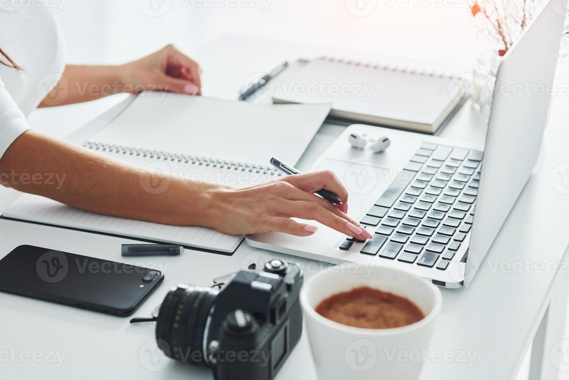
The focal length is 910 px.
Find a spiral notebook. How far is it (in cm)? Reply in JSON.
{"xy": [371, 93], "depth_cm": 120.4}
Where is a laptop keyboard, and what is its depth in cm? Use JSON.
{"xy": [424, 209], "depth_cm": 94.6}
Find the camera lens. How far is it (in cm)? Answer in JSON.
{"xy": [185, 323], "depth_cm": 73.7}
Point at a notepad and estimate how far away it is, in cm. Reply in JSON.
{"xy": [189, 156], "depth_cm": 106.3}
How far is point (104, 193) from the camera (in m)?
0.954
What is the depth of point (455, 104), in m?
1.192
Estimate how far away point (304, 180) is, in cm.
93.0
